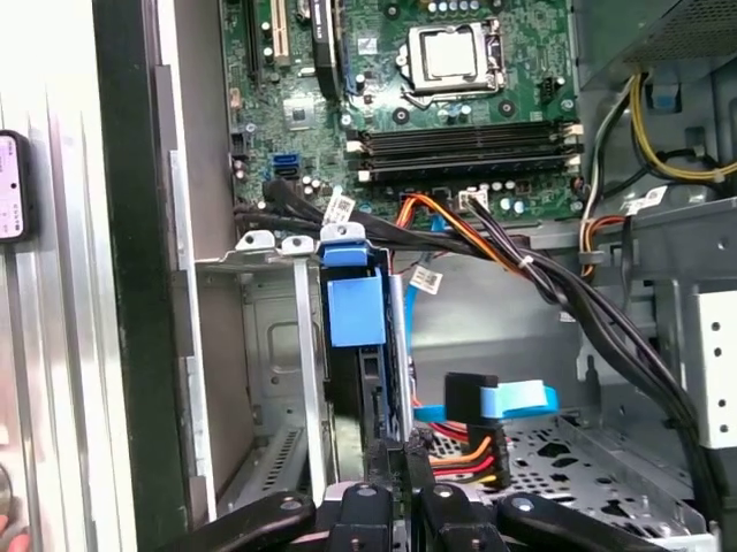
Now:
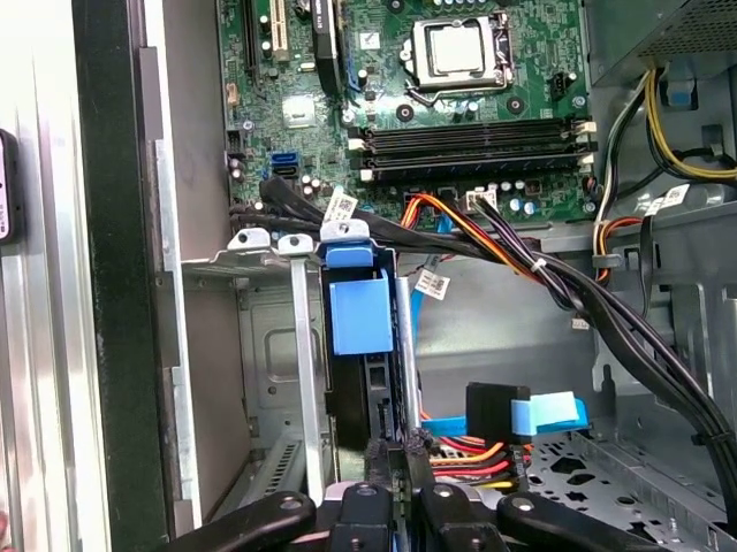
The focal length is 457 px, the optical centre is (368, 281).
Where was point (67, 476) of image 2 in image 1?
[80, 461]
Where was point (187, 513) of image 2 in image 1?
[201, 488]
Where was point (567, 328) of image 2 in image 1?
[555, 321]
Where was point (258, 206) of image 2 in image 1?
[261, 205]
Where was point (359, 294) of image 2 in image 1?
[355, 291]
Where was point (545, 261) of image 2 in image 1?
[532, 258]
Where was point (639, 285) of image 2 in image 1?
[621, 281]
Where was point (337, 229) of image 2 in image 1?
[336, 231]
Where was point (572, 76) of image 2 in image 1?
[561, 81]
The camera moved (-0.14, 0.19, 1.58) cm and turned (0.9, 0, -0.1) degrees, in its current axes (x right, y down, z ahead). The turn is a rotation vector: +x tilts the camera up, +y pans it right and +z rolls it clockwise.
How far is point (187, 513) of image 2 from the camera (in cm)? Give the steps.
Same point in image 1: (201, 488)
Lens distortion: small
With the camera's turn undone = (201, 488) rotated by (-0.9, 0, 0.1) degrees = (199, 496)
Disparity in y = 496 - 513 = -17 px
Pixels from centre = 496 - 281 = 215 px
Depth = (focal length × move down - pixels from centre × move ahead) / disparity = (457 × 0.19 - 215 × 1.58) / (-17) = (86.83 - 339.7) / (-17) = -252.87 / (-17) = 14.9 cm
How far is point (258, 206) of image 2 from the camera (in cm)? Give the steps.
Same point in image 1: (261, 205)
Lens distortion: small
With the camera's turn undone = (261, 205) rotated by (-0.9, 0, 0.1) degrees = (261, 212)
Disparity in y = 212 - 206 = 6 px, too small to triangulate
Estimated depth ≈ 29.0 cm
